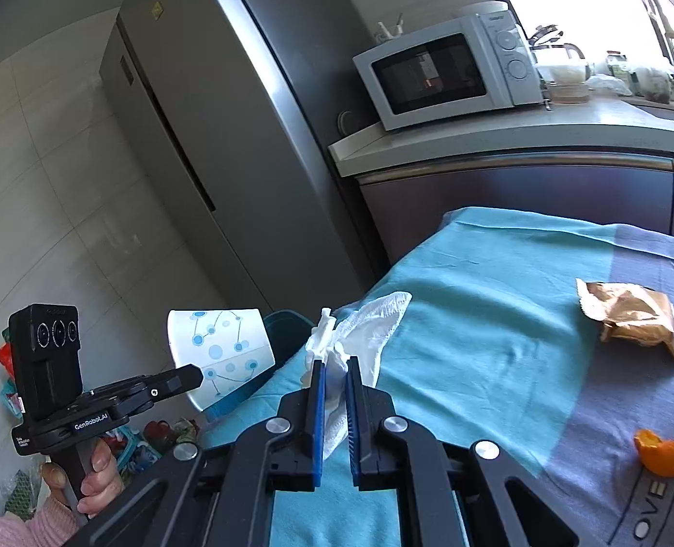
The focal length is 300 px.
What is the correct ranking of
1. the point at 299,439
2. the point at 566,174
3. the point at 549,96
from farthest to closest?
the point at 549,96 → the point at 566,174 → the point at 299,439

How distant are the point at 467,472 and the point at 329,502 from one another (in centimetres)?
14.2

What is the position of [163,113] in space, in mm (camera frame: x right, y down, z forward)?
(-609, -585, 813)

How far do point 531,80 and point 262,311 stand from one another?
1.289 metres

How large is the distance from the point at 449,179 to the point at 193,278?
49.95 inches

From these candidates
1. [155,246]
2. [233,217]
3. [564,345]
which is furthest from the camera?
[155,246]

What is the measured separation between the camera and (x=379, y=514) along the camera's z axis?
0.134 metres

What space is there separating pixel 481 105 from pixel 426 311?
1.963 ft

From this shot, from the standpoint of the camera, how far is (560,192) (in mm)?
425

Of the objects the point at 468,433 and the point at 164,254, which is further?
the point at 164,254

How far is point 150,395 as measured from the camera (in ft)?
0.560

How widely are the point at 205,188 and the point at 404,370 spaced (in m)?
0.941

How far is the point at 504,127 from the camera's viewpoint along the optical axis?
43.5 centimetres

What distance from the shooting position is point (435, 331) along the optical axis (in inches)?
9.67

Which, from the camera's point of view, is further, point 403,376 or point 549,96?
point 549,96

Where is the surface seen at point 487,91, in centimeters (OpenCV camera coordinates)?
(35.0, -43.4, 53.5)

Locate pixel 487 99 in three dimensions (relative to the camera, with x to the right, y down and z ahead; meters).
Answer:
(0.354, -0.420, 0.551)

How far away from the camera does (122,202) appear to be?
1.083 meters

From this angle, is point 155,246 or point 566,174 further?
point 155,246

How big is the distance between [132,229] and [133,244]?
6.8 centimetres

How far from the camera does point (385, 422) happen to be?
0.245 ft

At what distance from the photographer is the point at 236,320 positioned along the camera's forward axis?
23.2 cm

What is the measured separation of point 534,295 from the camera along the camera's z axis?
0.223m
